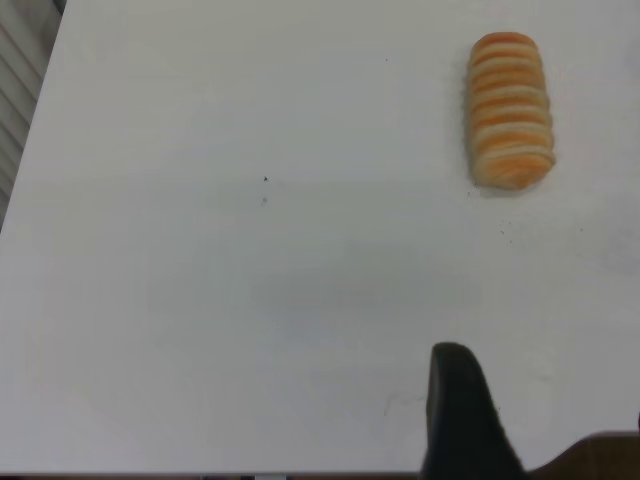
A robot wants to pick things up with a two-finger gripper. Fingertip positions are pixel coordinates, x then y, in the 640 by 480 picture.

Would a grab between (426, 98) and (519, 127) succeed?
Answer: No

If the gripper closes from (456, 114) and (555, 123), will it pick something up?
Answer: Yes

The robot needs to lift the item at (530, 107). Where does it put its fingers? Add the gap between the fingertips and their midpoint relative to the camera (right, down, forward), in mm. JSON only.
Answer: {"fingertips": [[453, 116], [557, 118]], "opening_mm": 84, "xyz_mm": [148, -108, 511]}

